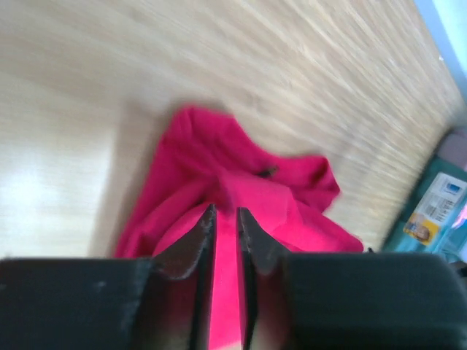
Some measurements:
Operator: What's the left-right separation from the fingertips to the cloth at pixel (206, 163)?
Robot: 1.6 cm to the left
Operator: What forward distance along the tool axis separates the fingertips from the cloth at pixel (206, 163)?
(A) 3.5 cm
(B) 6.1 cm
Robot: B
